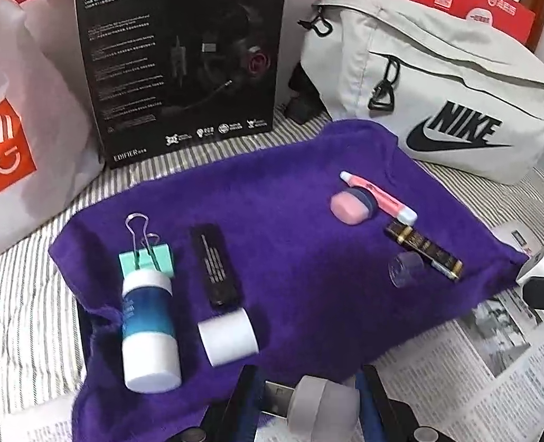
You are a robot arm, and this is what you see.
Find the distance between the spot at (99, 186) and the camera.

It's about 13.2 inches away.

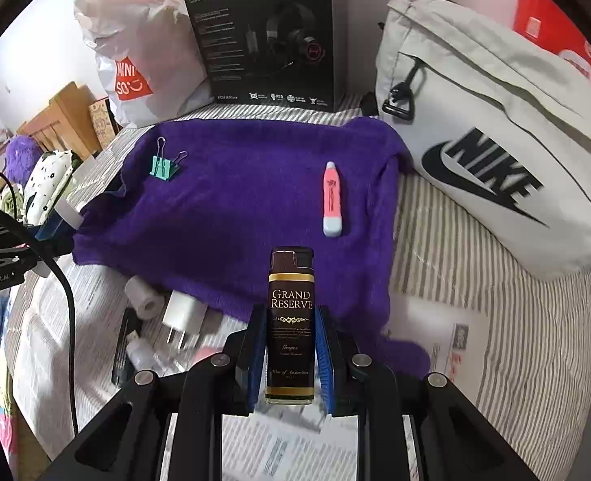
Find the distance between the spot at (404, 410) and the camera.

It's about 2.4 inches away.

